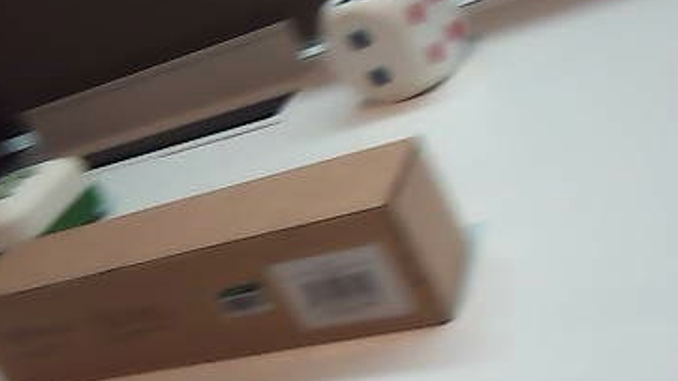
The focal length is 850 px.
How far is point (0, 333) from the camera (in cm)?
48.7
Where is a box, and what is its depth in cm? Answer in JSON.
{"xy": [342, 248], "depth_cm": 38.1}
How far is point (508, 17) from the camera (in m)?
0.704
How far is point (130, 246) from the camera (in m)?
0.445
